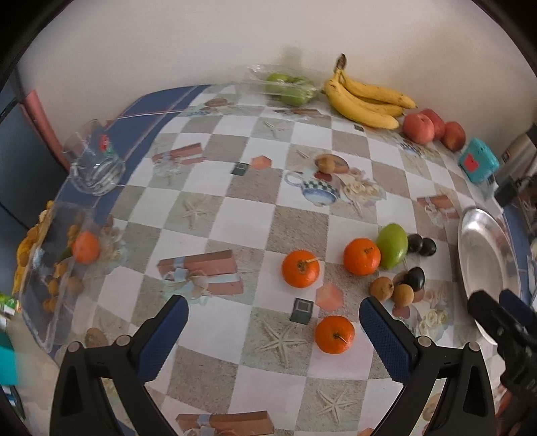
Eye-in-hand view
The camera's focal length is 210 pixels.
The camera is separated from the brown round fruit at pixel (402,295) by 7.1 inches.
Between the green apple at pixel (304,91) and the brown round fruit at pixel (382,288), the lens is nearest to the brown round fruit.
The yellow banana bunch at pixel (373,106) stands 2.5 inches high.
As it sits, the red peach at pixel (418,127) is 2.2 inches tall.
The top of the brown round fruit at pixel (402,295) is 0.7 inches above the table.
